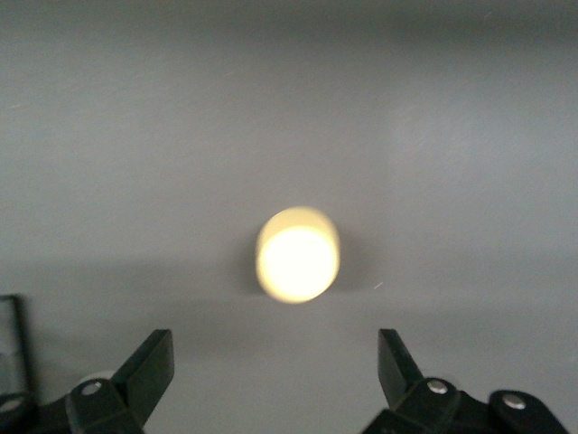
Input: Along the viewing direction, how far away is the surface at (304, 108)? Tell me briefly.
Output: About 33.3 centimeters from the camera.
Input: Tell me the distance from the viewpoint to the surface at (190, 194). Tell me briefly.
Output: Its depth is about 33.9 centimeters.
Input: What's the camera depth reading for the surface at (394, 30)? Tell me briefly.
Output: Somewhere near 32.7 centimeters.
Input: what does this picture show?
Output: a pale yellow, round-ended object with a very bright face on a plain grey surface, with black gripper fingers at the bottom edge.
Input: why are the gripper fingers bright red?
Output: they aren't red, they're black
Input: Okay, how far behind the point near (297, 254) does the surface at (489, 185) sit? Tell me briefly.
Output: It's 8.1 centimeters deeper.
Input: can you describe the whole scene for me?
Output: a plain grey surface fills most of the view, with one small, pale yellow round object near the middle that looks very bright. black gripper parts with metal screws poke in from the bottom corners. the image is a bit blurry, and there's not much else around.
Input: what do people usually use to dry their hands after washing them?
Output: a towel
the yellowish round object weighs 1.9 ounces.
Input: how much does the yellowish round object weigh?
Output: 1.9 ounces
